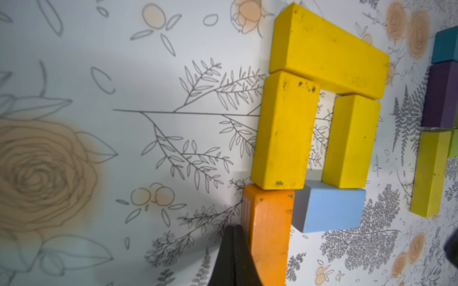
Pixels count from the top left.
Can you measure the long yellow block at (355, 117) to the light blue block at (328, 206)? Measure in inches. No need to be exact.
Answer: They're about 2 in apart.
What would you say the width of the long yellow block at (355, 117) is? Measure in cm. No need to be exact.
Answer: Maybe 3 cm.
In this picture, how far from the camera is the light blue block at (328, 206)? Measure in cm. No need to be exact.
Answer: I'd say 11 cm.
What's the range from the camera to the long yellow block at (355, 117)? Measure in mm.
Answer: 108 mm.
